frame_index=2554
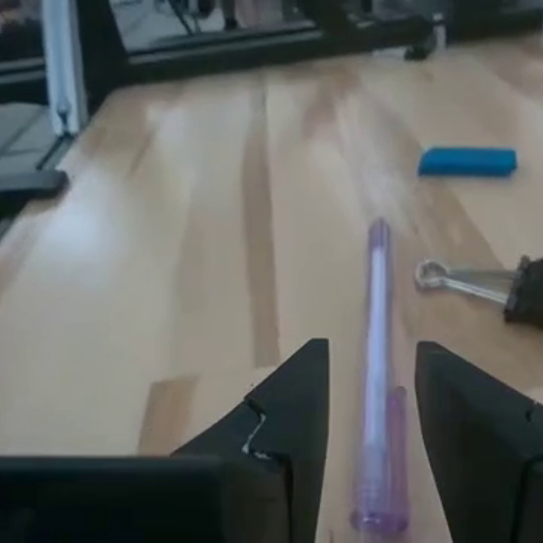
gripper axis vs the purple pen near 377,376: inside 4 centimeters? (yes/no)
Yes

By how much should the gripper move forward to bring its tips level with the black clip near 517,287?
Approximately 6.6 centimeters

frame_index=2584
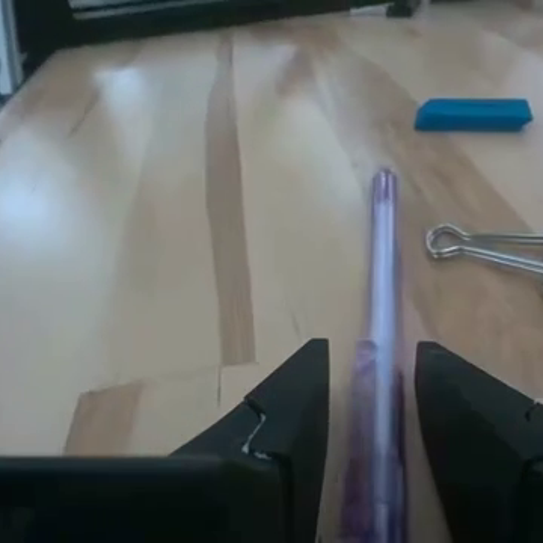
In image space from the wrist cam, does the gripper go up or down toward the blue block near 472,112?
Up

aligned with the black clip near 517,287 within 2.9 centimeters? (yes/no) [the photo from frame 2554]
No

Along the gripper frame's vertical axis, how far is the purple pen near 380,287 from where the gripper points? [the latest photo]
Up 0.2 centimeters

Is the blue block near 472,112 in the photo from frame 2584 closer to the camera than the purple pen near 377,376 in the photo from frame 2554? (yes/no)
No

